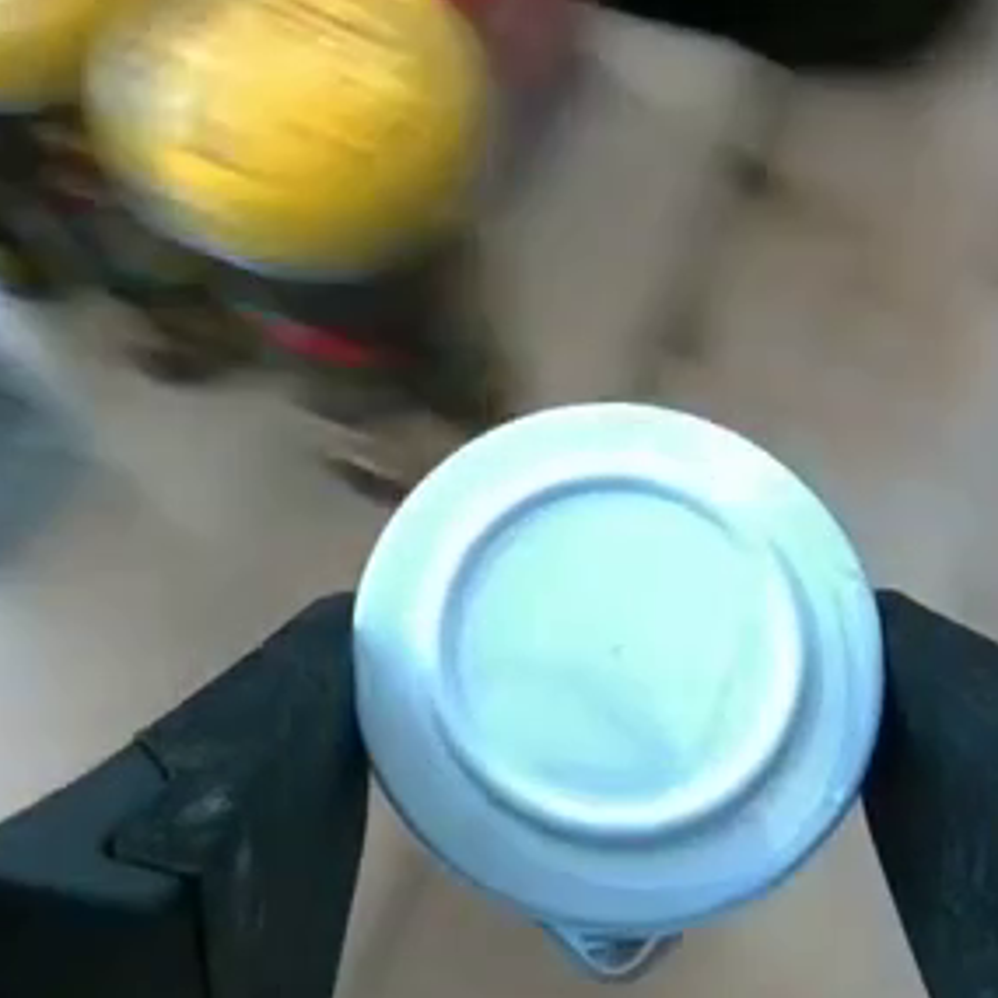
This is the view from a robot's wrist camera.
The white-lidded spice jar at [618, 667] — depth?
Roughly 3.8 in from the viewpoint.
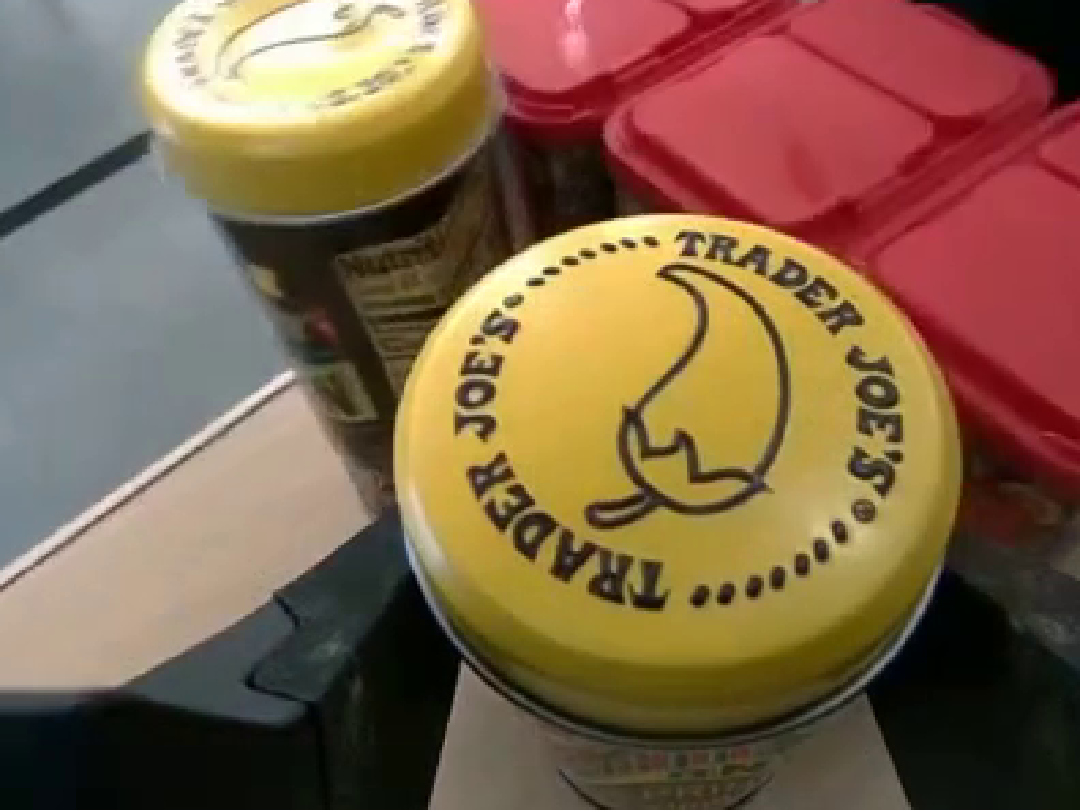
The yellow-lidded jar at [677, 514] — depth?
Roughly 2.8 in from the viewpoint.
